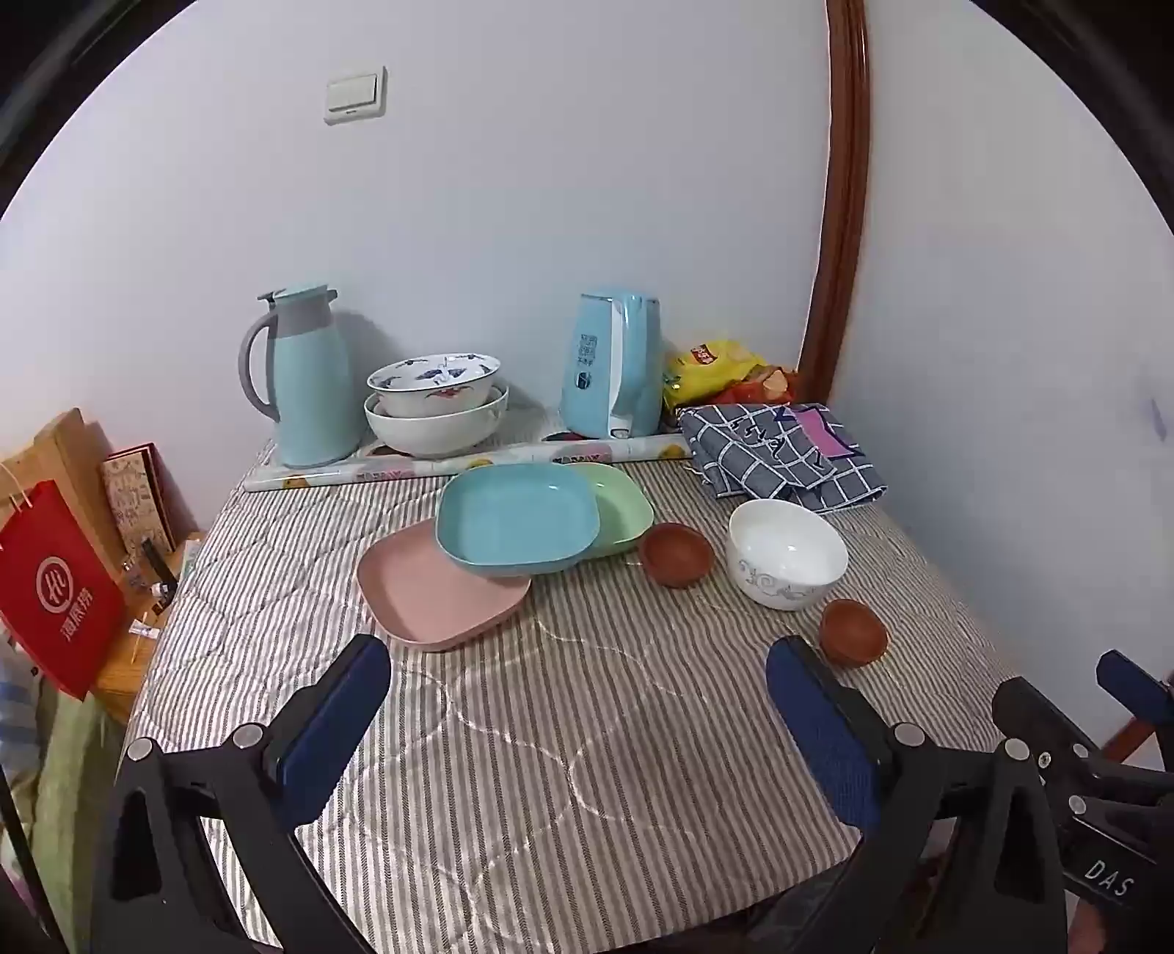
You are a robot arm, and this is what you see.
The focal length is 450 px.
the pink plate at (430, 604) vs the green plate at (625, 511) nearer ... pink plate
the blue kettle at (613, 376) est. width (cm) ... 12.9
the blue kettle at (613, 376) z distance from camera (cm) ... 55.4
